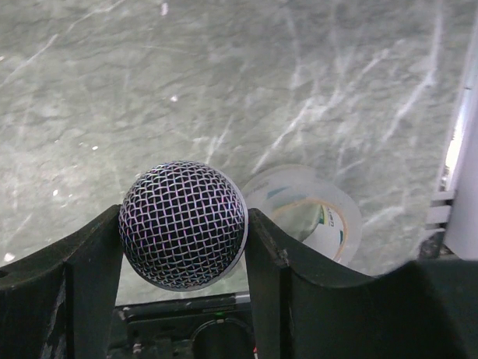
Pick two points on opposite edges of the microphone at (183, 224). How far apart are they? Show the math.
True span ≈ 5.0 cm
Endpoints: (183, 160), (183, 290)
Apparent span = 290 - 160 = 130 px
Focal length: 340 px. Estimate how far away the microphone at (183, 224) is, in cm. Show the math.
Depth = focal length · true span / apparent span = 340 · 5.0 / 130 = 13.1 cm
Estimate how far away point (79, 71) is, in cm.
26.3
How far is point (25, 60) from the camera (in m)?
0.256
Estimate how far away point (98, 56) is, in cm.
26.1
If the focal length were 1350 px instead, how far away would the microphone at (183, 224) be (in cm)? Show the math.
Depth = focal length · true span / apparent span = 1350 · 5.0 / 130 = 51.9 cm
